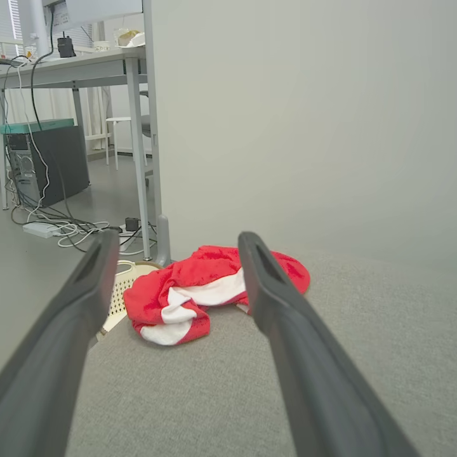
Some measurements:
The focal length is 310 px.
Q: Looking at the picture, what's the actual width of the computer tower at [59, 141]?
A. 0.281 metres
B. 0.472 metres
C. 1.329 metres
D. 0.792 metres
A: B
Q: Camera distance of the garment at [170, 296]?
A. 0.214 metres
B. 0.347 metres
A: B
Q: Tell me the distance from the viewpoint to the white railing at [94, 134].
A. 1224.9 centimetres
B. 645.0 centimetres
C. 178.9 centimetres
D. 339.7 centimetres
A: D
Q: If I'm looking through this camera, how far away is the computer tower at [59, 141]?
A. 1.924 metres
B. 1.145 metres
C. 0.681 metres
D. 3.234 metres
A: A
